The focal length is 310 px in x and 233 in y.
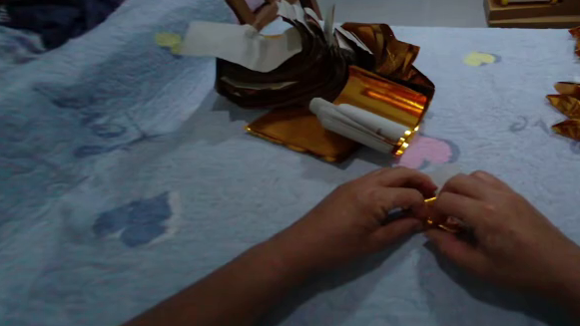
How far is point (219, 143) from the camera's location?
0.450 metres

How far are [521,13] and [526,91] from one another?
2.636 ft

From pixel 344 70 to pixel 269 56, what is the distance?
0.337 feet

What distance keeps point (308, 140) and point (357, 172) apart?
0.082m

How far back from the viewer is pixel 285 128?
423 millimetres

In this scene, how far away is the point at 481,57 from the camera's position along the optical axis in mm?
396

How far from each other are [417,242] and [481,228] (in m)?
0.089

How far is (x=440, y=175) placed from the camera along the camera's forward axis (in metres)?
0.323

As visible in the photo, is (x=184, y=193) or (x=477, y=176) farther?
(x=184, y=193)

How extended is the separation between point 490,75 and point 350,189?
0.307m

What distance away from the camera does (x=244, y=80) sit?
1.398ft

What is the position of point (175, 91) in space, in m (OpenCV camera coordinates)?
(-0.172, -0.153, 0.581)

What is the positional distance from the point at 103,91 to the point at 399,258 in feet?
1.488

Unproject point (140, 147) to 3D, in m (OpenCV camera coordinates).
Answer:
(-0.175, -0.036, 0.518)

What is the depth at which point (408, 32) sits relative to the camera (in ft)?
1.718

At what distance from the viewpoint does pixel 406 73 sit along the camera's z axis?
0.387m

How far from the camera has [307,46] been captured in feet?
1.260

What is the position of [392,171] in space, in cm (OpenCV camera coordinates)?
(8.8, 1.5, 29.0)

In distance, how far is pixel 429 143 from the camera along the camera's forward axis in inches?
13.73
